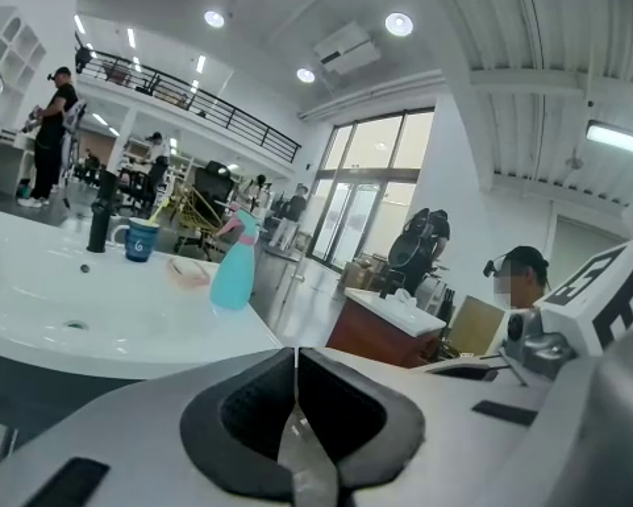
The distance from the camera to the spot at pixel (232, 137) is 4.60 m.
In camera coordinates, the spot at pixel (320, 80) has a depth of 4.18 m.
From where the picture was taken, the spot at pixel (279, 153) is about 5.63 m away.
